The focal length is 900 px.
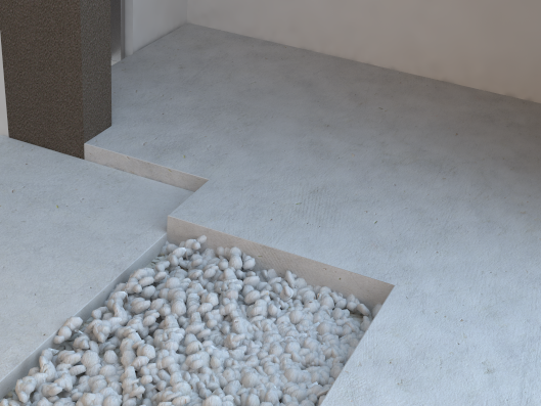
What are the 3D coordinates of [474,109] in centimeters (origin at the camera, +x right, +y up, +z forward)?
(79, 35, 361)

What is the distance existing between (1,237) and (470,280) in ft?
4.40

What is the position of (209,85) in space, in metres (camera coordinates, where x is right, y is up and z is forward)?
(-0.24, 0.45, 3.59)

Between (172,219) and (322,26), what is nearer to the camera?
(172,219)

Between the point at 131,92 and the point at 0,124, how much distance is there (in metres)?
0.53

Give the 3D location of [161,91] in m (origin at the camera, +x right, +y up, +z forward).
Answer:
(-0.42, 0.42, 3.50)

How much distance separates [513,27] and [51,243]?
2.06m

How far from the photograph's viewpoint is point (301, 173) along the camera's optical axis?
3001mm

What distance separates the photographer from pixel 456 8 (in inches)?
147

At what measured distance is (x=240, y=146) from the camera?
10.3ft

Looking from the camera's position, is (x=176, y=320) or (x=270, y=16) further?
(x=270, y=16)

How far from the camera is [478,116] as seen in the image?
356cm

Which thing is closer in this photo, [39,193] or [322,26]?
[39,193]

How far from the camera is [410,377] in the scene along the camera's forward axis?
211cm

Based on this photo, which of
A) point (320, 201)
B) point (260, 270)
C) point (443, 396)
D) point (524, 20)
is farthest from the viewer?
point (524, 20)

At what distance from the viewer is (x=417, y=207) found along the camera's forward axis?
2867 millimetres

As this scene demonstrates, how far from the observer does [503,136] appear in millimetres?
3412

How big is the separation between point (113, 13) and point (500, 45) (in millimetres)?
1553

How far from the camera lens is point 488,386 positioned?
2113 mm

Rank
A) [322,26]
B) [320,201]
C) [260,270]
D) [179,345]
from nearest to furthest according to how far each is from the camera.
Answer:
[179,345]
[260,270]
[320,201]
[322,26]

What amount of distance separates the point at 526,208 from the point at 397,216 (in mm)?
443

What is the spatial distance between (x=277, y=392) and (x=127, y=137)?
130cm

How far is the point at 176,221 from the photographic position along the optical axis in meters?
2.68
